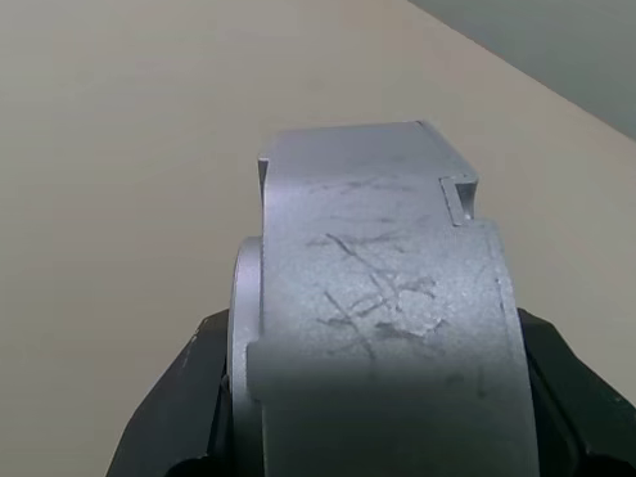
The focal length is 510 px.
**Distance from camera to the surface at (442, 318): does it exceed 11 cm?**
No

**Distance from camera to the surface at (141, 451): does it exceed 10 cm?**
No

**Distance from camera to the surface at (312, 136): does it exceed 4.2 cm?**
Yes

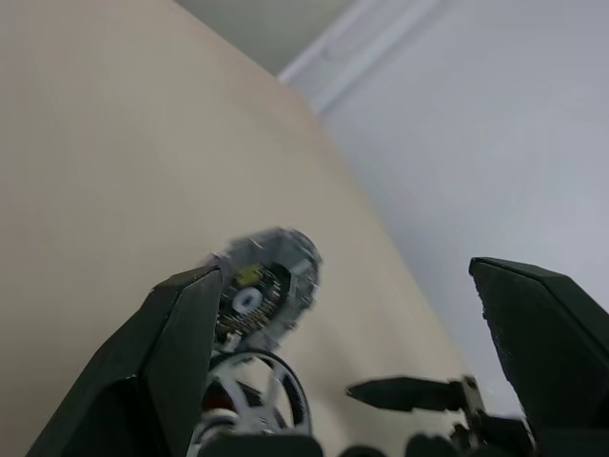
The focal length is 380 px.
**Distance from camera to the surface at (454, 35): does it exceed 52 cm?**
Yes

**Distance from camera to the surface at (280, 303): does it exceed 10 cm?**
Yes

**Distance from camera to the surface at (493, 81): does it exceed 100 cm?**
No

